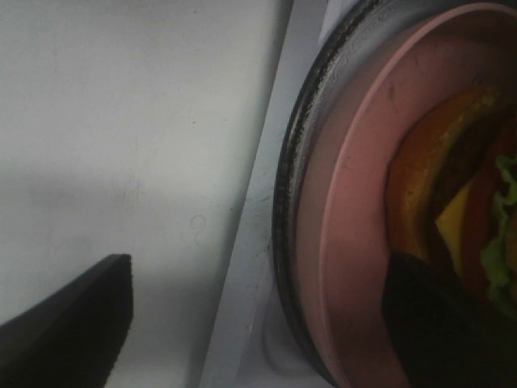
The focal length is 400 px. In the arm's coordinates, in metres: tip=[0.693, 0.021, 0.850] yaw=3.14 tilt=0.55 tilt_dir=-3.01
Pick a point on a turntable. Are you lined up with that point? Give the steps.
Turntable: at (287, 219)
Where the gripper would land: (154, 193)
Error right in the image ≈ 0.036 m
Error up in the image ≈ 0.001 m
Image right, in the arm's axes = (cos(yaw), sin(yaw)) = (cos(3.14), sin(3.14)) = (-1.000, 0.002)
Image up, in the arm's axes = (-sin(yaw), cos(yaw)) = (-0.002, -1.000)
Move = error right × image right + error up × image up = 0.036 × (-1.000, 0.002) + 0.001 × (-0.002, -1.000) = (-0.036, -0.001) m
New position = tip + move = (0.693, 0.021) + (-0.036, -0.001) = (0.657, 0.020) m
Length of the move = √((-0.036)² + (-0.001)²) = 0.036 m
Lined up (within 0.02 m)? 0.036 ≥ 0.02, so no
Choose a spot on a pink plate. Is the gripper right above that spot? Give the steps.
Pink plate: at (339, 243)
Where the gripper would land: (154, 193)
Error right in the image ≈ 0.066 m
Error up in the image ≈ -0.017 m
Image right, in the arm's axes = (cos(yaw), sin(yaw)) = (cos(3.14), sin(3.14)) = (-1.000, 0.002)
Image up, in the arm's axes = (-sin(yaw), cos(yaw)) = (-0.002, -1.000)
Move = error right × image right + error up × image up = 0.066 × (-1.000, 0.002) + (-0.017) × (-0.002, -1.000) = (-0.066, 0.017) m
New position = tip + move = (0.693, 0.021) + (-0.066, 0.017) = (0.627, 0.038) m
Length of the move = √((-0.066)² + 0.017²) = 0.068 m
Lined up (within 0.02 m)? 0.068 ≥ 0.02, so no
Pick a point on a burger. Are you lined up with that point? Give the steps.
Burger: at (460, 210)
Where the gripper would land: (154, 193)
Error right in the image ≈ 0.091 m
Error up in the image ≈ 0.007 m (measured in the arm's xy plane; from this camera angle, the point appears below the landing spot)
Image right, in the arm's axes = (cos(yaw), sin(yaw)) = (cos(3.14), sin(3.14)) = (-1.000, 0.002)
Image up, in the arm's axes = (-sin(yaw), cos(yaw)) = (-0.002, -1.000)
Move = error right × image right + error up × image up = 0.091 × (-1.000, 0.002) + 0.007 × (-0.002, -1.000) = (-0.091, -0.007) m
New position = tip + move = (0.693, 0.021) + (-0.091, -0.007) = (0.602, 0.014) m
Length of the move = √((-0.091)² + (-0.007)²) = 0.091 m
Lined up (within 0.02 m)? 0.091 ≥ 0.02, so no
